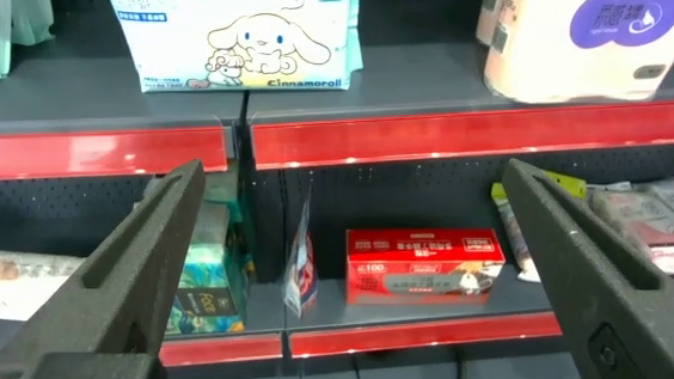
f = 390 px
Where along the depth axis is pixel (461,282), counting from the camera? 628 mm.
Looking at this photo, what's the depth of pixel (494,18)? 428 mm.
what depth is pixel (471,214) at 804 mm.
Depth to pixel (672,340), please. 71 mm.
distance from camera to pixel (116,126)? 329 mm.
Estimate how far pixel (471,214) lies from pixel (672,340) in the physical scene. 764 mm.
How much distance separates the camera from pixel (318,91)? 379 mm.
